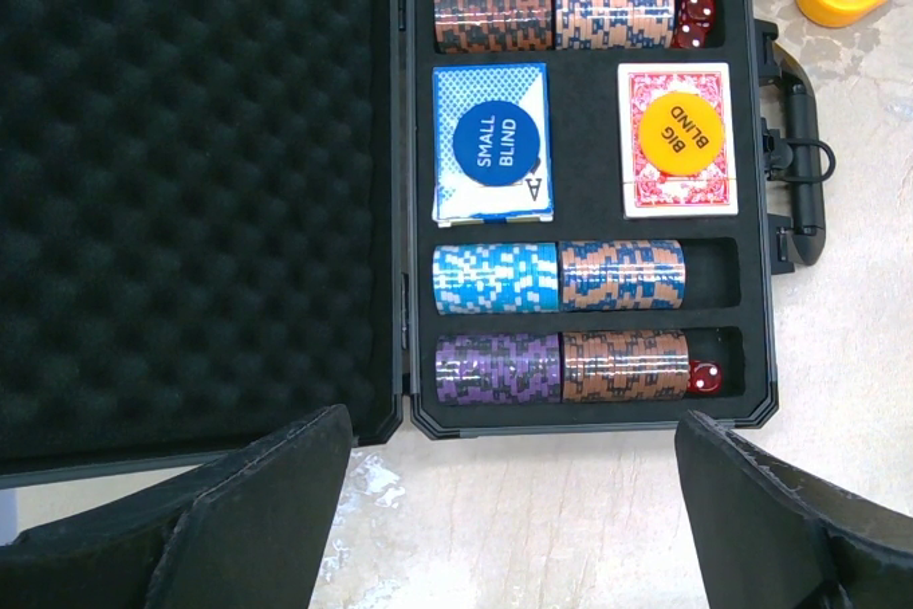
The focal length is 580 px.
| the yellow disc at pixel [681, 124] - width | 5cm |
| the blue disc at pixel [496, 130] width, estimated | 5cm |
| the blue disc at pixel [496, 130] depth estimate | 32cm |
